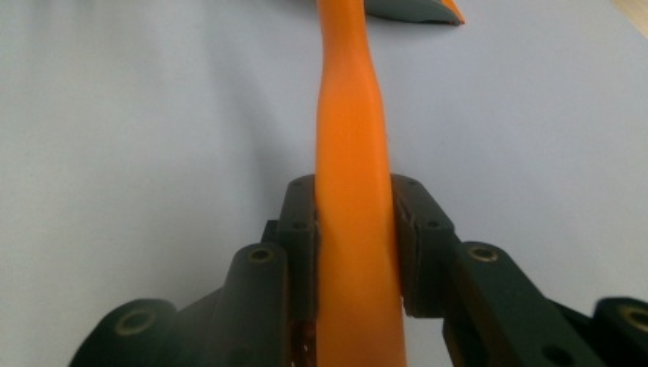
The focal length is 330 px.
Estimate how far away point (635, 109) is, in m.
0.23
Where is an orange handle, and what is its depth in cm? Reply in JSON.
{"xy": [361, 340], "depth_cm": 7.3}
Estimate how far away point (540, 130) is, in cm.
21.0
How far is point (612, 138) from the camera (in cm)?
21.6
